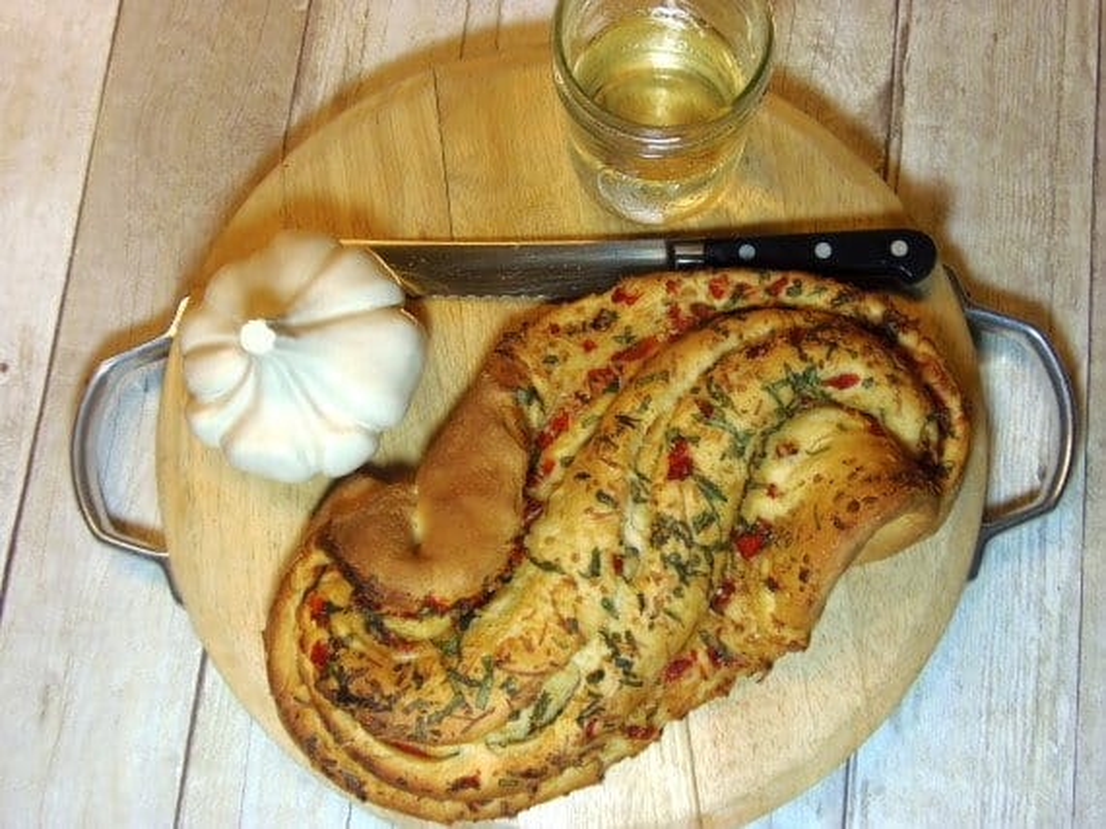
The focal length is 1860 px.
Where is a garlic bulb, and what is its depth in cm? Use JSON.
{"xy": [299, 358], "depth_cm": 75.3}
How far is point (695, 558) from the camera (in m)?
0.73
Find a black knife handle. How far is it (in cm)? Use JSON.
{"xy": [819, 253], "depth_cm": 79.4}
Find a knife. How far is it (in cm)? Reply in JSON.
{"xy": [647, 257], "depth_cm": 80.7}
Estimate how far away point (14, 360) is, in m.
0.90
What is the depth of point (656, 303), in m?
0.78
